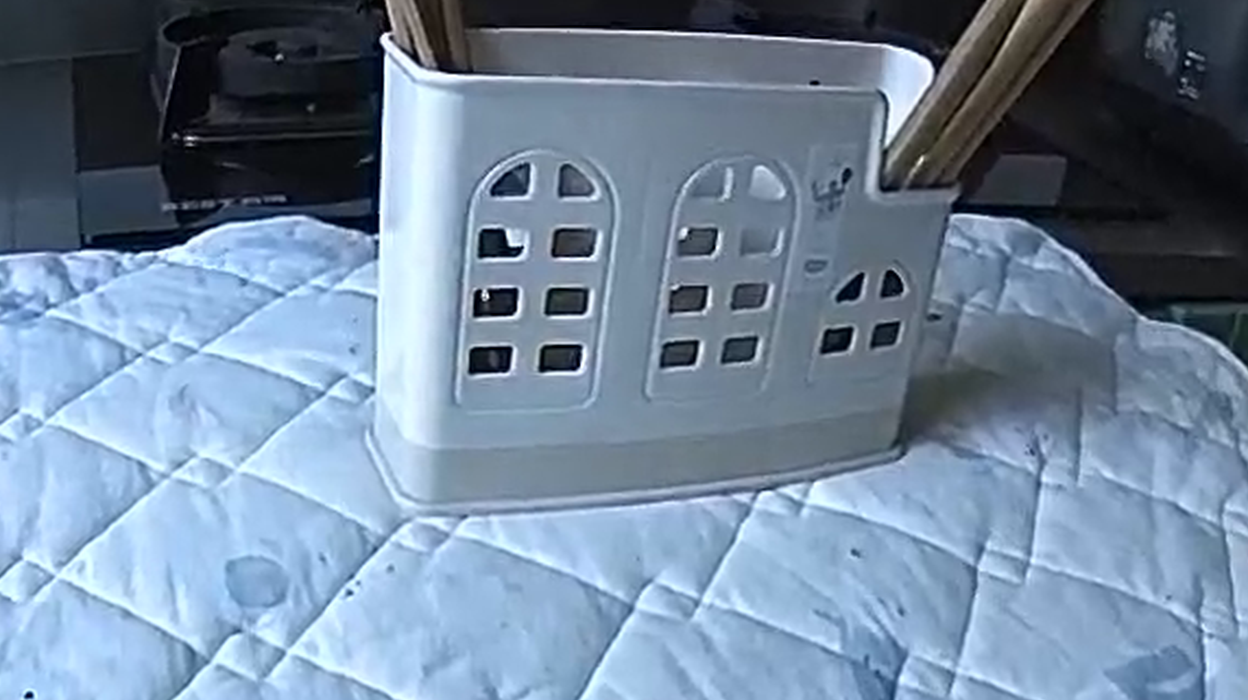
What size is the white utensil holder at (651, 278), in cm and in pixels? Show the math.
Physical size ≈ 15.8 cm
Edges: (655, 497), (671, 33)
Size in the image = √((671 − 655)² + (497 − 33)²) = 464 px
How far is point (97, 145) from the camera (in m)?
0.805
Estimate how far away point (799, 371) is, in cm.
44.8
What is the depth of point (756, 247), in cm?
41.3
